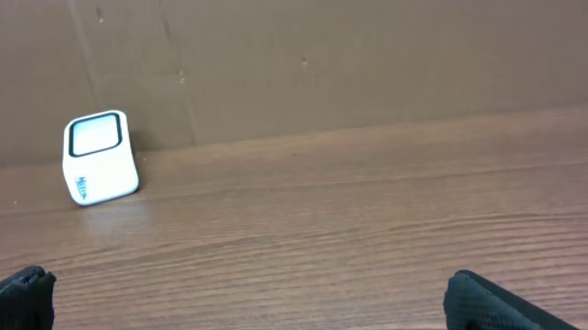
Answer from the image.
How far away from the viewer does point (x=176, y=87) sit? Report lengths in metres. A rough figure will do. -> 0.61
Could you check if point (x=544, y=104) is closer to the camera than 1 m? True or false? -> true
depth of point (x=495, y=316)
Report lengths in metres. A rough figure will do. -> 0.08
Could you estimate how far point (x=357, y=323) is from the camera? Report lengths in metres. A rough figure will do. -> 0.31
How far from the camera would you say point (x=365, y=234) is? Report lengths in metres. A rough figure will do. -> 0.40
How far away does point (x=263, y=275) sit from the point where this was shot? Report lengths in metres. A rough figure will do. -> 0.37
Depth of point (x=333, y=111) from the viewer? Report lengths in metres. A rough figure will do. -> 0.63
